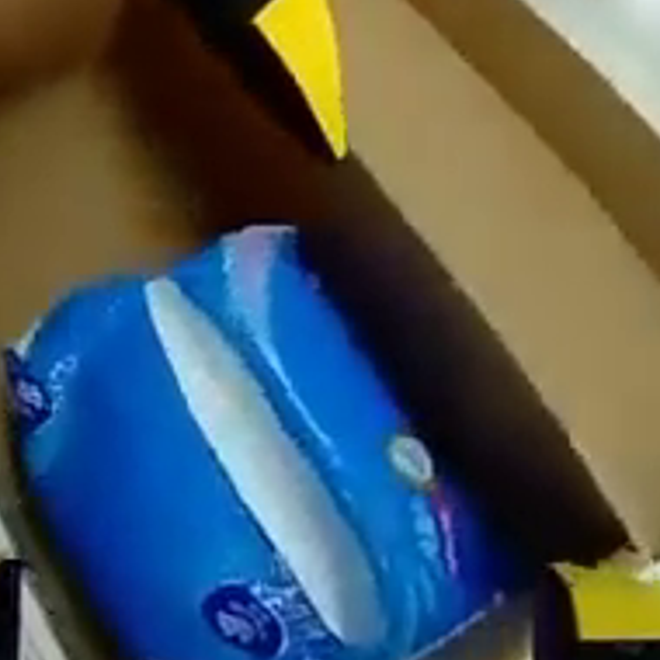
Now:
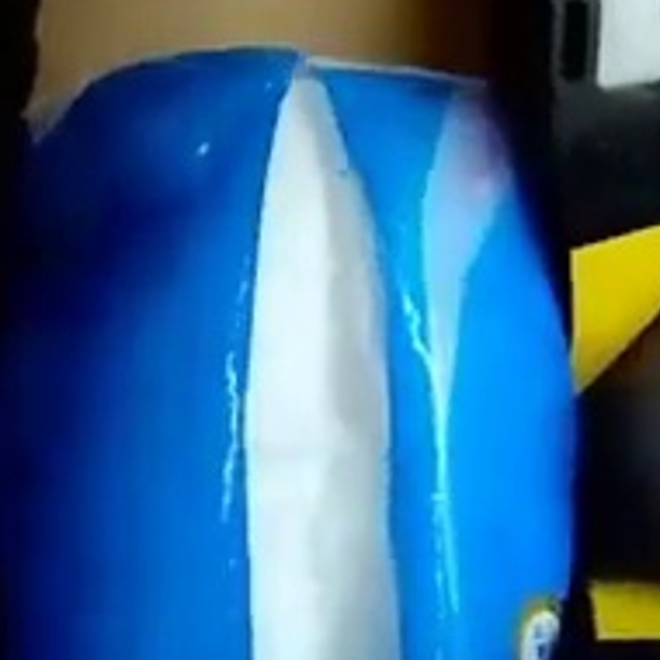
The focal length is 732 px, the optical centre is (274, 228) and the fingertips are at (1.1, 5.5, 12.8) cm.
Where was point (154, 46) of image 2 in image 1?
[55, 289]
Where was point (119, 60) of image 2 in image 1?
[40, 309]
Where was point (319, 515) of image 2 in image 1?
[258, 454]
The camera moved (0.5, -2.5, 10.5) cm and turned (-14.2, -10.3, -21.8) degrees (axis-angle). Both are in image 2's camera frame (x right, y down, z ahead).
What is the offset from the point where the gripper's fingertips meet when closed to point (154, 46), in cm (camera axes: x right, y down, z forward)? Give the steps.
Match in image 1: (55, 289)
Lens distortion: too large to triangulate
Depth by eye ≈ 15.4 cm
Right of the camera ≈ -2.6 cm
Down from the camera ≈ -4.0 cm
Offset = (right, down, depth) - fingertips = (-2.6, -4.0, 15.4) - (1.1, 5.5, 12.8) = (-3.7, -9.5, 2.6) cm
Between the fingers? no
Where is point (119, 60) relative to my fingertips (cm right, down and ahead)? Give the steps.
Match in image 1: (40, 309)
Lens distortion: too large to triangulate
Depth by eye ≈ 15.2 cm
Right of the camera = (x - centre x) · depth / focal length = (119 - 274) · 15.2 / 732 = -3.2 cm
Down from the camera = (y - centre y) · depth / focal length = (60 - 228) · 15.2 / 732 = -3.5 cm
Offset = (right, down, depth) - fingertips = (-3.2, -3.5, 15.2) - (1.1, 5.5, 12.8) = (-4.3, -9.0, 2.4) cm
Between the fingers? no
